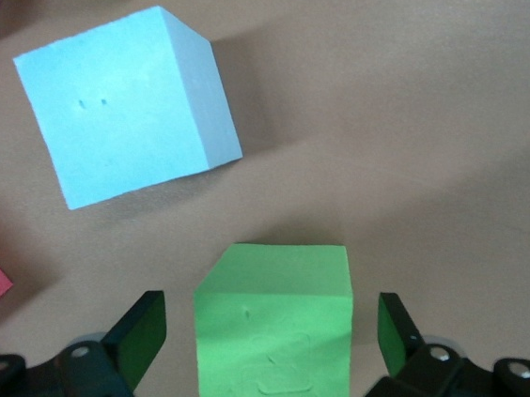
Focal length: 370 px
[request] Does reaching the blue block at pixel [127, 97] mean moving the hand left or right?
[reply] Left
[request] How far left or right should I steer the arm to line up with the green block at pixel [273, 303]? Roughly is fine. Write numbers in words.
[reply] Right: three millimetres
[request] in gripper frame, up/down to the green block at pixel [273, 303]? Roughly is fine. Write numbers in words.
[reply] Up: sixteen millimetres
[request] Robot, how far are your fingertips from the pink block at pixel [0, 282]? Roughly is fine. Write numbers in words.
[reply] One hundred sixty-two millimetres
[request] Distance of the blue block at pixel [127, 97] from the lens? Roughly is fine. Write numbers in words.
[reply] One hundred thirty-one millimetres
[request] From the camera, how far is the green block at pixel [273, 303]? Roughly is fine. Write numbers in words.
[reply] One hundred thirty-seven millimetres
